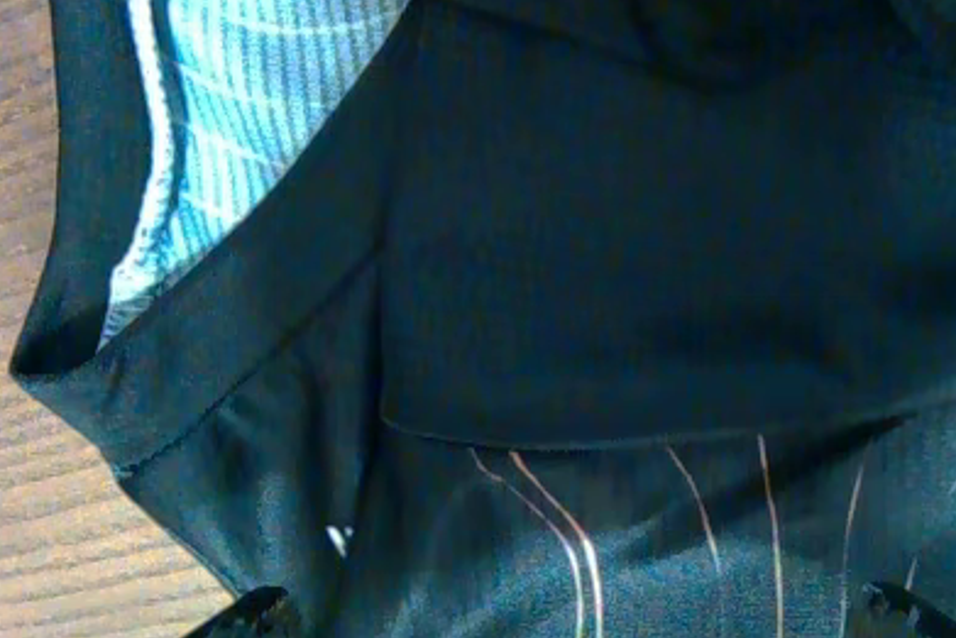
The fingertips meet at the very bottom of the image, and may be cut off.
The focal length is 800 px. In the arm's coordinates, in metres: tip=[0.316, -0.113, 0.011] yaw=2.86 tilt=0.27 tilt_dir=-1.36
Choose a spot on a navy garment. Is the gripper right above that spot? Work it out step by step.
Navy garment: at (778, 279)
Spot straight below the gripper: (586, 557)
Offset right in the picture ≈ 0.024 m
Offset up in the picture ≈ 0.040 m
Picture right, in the arm's axes = (cos(yaw), sin(yaw)) = (cos(2.86), sin(2.86)) = (-0.961, 0.278)
Picture up, in the arm's axes = (-sin(yaw), cos(yaw)) = (-0.278, -0.961)
Move = offset right · picture right + offset up · picture up = 0.024 · (-0.961, 0.278) + 0.040 · (-0.278, -0.961) = (-0.034, -0.032) m
Target = tip + move = (0.316, -0.113) + (-0.034, -0.032) = (0.282, -0.145) m
Distance to move = √((-0.034)² + (-0.032)²) = 0.047 m
Lined up (within 0.02 m)? 0.047 ≥ 0.02, so no
